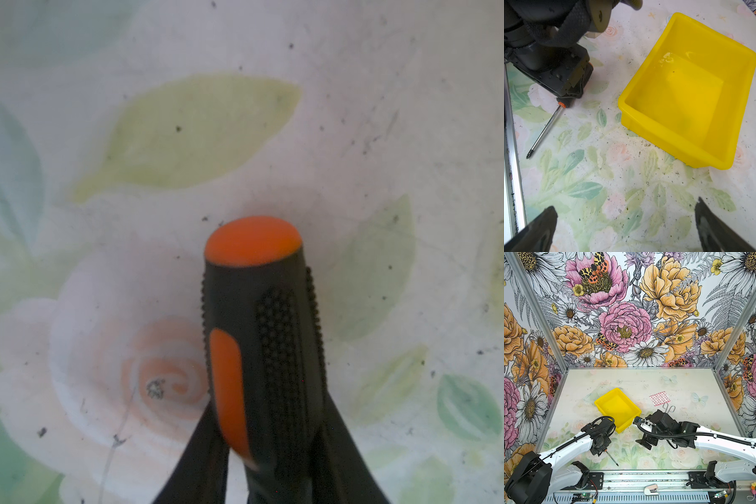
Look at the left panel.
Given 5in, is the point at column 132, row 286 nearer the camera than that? yes
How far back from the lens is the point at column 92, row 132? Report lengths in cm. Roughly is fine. 8cm
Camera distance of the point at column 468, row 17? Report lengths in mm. 71mm
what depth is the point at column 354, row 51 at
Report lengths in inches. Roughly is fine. 3in
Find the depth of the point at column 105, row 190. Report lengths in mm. 84mm
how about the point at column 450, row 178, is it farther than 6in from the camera no
